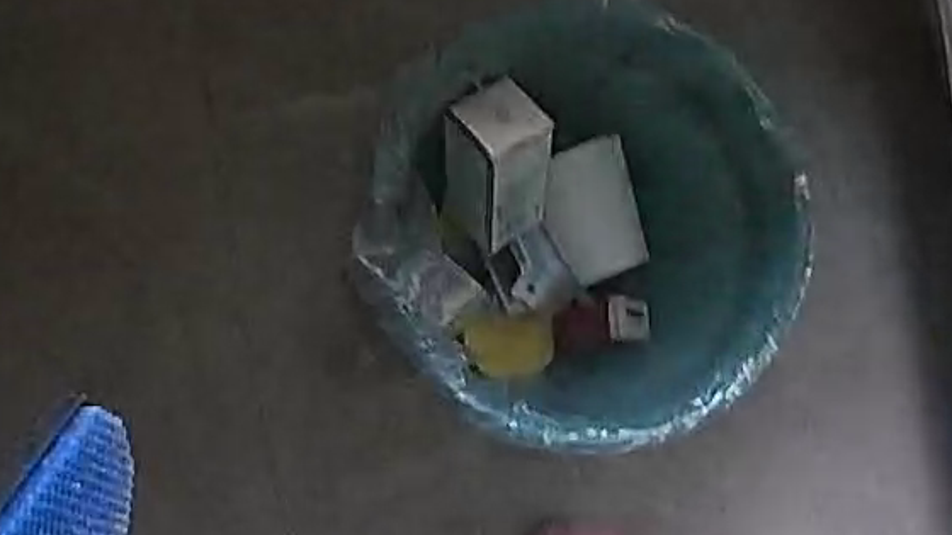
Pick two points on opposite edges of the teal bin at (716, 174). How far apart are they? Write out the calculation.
True size ≈ 24.1 cm
Edges: (402, 348), (768, 104)
Size in the image = √((768 − 402)² + (348 − 104)²) = 440 px
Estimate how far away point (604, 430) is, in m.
0.531
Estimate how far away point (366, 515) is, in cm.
74.1
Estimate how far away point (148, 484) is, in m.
0.717
